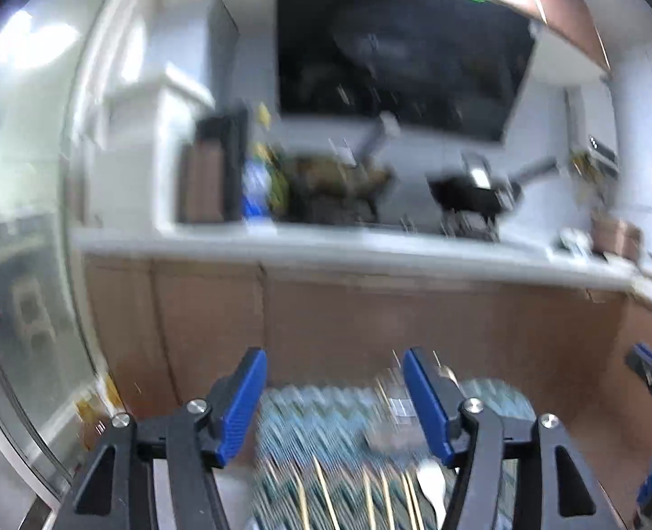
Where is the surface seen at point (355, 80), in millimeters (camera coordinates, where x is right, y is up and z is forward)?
(96, 638, 798)

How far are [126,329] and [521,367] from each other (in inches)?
41.20

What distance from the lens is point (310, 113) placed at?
91.4 cm

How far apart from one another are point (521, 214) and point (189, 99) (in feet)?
4.35

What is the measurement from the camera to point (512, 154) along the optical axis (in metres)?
0.95

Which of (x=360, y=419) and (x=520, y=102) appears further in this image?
(x=520, y=102)

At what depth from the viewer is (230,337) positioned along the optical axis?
552mm

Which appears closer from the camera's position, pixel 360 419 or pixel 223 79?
pixel 360 419

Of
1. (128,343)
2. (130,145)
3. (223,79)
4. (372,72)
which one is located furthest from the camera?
(223,79)

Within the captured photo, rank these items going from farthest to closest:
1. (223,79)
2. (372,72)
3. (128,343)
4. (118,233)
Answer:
(223,79) > (372,72) > (128,343) > (118,233)

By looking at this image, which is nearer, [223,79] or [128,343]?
[128,343]

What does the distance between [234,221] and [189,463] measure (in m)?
0.54

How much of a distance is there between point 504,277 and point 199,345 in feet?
2.25

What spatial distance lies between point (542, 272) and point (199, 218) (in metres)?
0.77

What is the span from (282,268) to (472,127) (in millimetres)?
921

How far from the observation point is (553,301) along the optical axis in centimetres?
51.7

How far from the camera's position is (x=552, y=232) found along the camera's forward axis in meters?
1.02

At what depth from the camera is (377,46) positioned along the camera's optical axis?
0.60 metres

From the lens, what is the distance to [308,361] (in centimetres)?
56.3

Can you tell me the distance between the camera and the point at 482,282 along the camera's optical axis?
0.51 metres

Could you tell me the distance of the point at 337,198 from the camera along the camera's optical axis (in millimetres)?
721

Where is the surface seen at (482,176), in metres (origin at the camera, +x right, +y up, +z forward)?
(0.431, 0.252, 0.656)

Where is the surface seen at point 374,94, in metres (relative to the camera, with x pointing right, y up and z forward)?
(0.165, 0.607, 0.838)
